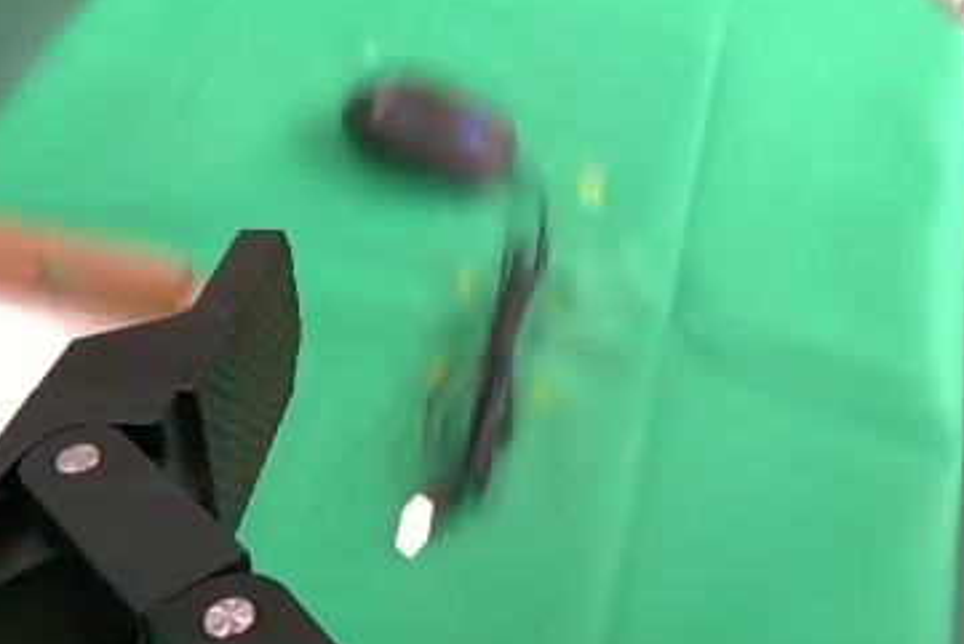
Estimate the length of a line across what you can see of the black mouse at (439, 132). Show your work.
Real span ≈ 10.1 cm
Edges: (347, 106), (514, 154)
Apparent span = √((514 - 347)² + (154 - 106)²) = 174 px
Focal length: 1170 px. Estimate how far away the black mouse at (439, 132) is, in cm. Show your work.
Depth = focal length × real span / apparent span = 1170 × 10.1 / 174 = 67.9 cm
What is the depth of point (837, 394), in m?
0.59
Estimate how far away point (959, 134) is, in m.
0.71
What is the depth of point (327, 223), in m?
0.65
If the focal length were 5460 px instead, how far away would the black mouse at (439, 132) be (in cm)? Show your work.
Depth = focal length × real span / apparent span = 5460 × 10.1 / 174 = 316.9 cm
